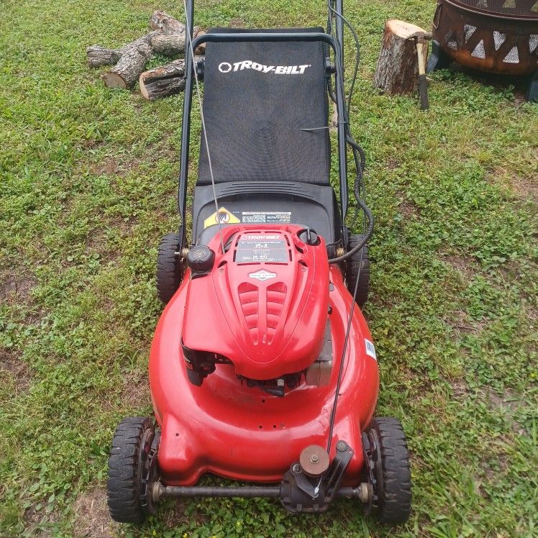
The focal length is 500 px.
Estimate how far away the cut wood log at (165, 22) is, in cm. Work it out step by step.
Opposite edges: (150, 18), (185, 28)
Real size ≈ 41.6 cm
Apparent size = √((185 - 150)² + (28 - 18)²) = 36 px
Depth = focal length · real size / apparent size = 500 · 41.6 / 36 = 577.8 cm
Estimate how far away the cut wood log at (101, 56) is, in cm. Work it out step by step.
Opposite edges: (86, 58), (121, 53)
Real size ≈ 36.7 cm
Apparent size = √((121 - 86)² + (58 - 53)²) = 35 px
Depth = focal length · real size / apparent size = 500 · 36.7 / 35 = 524.3 cm
